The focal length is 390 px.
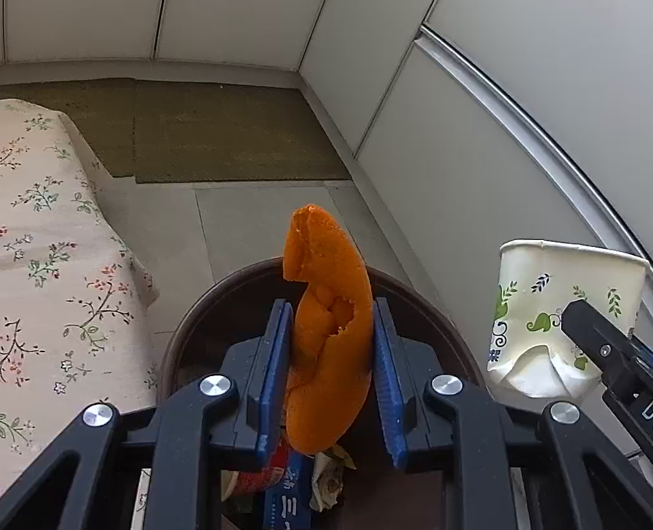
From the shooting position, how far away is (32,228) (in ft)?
0.90

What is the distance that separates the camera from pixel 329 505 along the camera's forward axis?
40.6cm

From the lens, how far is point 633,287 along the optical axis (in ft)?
0.50

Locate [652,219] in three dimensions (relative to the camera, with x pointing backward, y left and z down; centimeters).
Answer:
(-31.4, -35.7, -3.6)

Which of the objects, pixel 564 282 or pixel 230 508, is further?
pixel 230 508

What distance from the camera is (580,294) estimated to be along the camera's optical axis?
166mm

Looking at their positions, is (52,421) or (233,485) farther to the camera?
(233,485)

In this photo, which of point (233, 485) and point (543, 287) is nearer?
point (543, 287)

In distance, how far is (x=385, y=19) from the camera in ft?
2.13

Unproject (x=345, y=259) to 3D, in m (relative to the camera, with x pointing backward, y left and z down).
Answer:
(-0.105, -0.005, -0.002)

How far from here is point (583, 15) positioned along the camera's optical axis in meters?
0.33

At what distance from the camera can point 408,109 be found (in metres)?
0.64

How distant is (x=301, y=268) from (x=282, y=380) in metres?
0.03

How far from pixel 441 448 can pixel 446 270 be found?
0.58m

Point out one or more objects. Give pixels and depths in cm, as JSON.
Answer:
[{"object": "mat", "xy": [223, 133], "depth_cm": 84.6}, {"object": "brown round trash bin", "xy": [438, 323], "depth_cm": 34.0}, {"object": "orange peel", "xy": [327, 304], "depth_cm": 10.8}]

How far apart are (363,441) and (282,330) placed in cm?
40.4

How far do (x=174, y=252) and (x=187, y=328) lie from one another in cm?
40.9

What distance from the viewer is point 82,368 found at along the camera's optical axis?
0.23 metres
